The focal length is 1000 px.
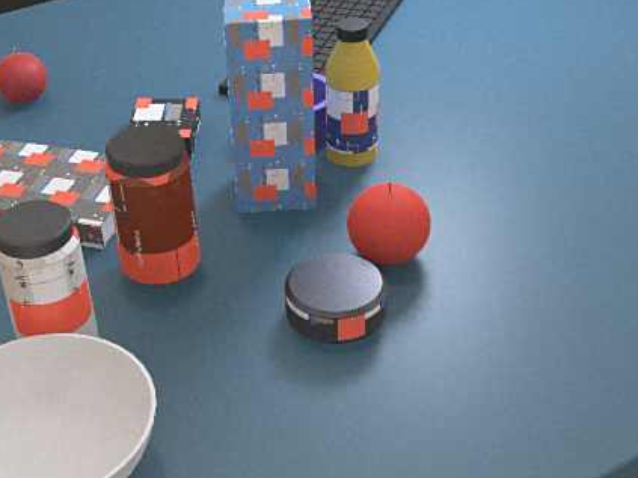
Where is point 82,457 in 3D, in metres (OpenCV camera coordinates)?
(-0.173, 0.160, 0.722)

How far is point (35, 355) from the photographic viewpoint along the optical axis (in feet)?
2.451

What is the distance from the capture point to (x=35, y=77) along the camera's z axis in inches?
44.74

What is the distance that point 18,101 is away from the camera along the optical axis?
1.148 metres

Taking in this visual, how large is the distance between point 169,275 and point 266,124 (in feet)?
0.544

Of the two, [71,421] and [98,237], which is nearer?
[71,421]

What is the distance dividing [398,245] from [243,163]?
175 millimetres

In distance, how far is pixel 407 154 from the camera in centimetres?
105.7

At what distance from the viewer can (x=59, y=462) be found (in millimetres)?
719

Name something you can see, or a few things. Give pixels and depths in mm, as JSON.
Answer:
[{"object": "can", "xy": [335, 297], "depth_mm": 817}, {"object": "book", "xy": [35, 180], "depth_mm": 980}, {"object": "jar", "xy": [153, 204], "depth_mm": 829}, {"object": "bowl", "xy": [38, 427], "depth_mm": 744}]

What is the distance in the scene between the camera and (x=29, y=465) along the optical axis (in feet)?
2.351

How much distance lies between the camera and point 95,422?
743 mm

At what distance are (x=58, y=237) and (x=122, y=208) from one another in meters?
0.125

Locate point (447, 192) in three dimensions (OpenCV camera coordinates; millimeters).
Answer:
(126, -46, 999)

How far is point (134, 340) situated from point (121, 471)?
0.200 m

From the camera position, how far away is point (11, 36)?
1313mm
